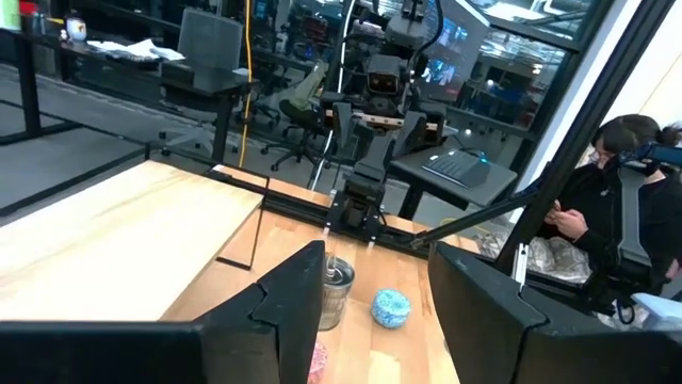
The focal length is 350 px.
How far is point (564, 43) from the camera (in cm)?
332.2
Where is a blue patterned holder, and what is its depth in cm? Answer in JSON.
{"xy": [391, 307], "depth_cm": 56.3}
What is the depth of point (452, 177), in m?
1.18
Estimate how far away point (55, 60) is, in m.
3.39
